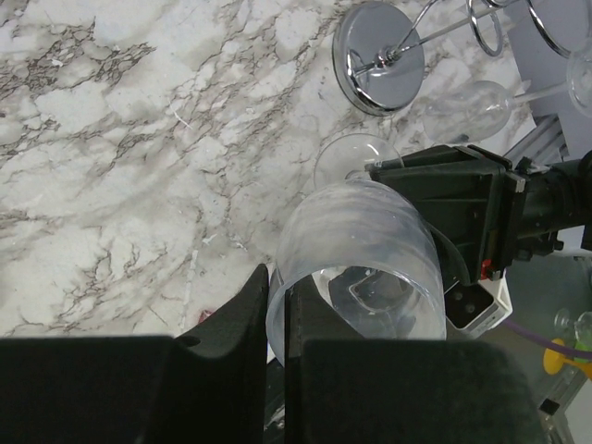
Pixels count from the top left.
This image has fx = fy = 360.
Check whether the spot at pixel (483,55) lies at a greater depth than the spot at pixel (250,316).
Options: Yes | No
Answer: Yes
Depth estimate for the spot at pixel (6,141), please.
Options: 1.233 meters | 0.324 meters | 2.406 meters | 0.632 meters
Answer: 0.324 meters
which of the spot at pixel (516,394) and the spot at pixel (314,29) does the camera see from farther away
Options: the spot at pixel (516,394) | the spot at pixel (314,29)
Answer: the spot at pixel (314,29)
